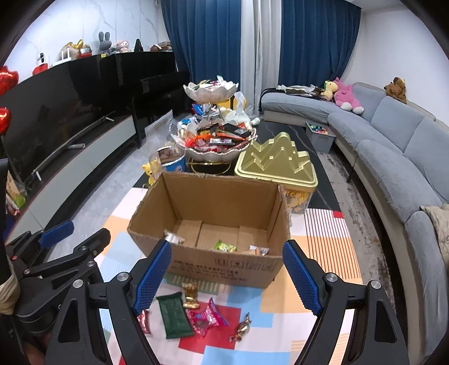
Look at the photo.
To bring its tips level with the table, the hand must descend 22.7 cm.
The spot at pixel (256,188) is 13.5 cm above the table.
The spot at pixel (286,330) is 0.0 cm above the table.
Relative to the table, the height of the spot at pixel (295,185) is 9.8 cm.
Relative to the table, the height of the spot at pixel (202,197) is 9.9 cm.
